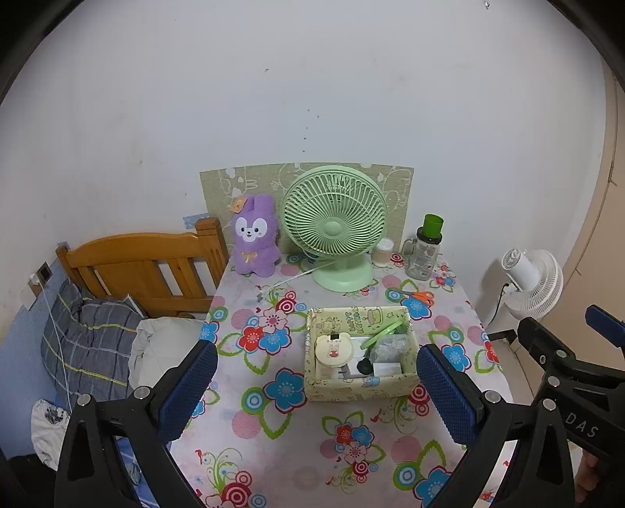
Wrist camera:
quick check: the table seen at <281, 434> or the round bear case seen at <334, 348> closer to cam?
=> The table.
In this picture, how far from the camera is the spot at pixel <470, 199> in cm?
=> About 62.9 centimetres.
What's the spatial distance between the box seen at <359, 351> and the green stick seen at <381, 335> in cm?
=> About 7.0 centimetres.
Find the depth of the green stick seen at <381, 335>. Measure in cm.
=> About 41.1 centimetres.
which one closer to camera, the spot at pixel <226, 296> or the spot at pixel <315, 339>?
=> The spot at pixel <315, 339>.
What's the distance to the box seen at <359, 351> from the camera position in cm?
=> About 45.5 centimetres.
